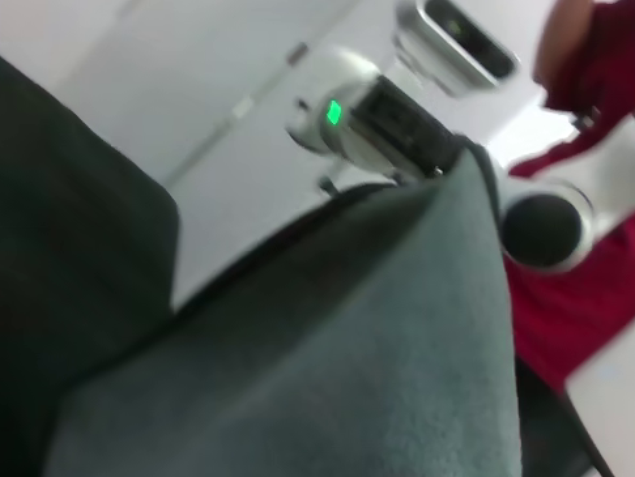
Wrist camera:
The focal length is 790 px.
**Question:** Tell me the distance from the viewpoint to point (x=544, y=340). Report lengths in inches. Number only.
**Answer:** 38.3

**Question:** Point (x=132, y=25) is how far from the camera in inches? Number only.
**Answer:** 34.2

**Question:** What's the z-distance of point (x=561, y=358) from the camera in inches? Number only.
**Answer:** 38.0

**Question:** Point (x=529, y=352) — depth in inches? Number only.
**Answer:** 38.6

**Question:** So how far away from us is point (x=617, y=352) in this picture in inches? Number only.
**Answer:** 15.8

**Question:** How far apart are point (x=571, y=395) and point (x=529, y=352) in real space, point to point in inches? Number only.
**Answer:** 23.5

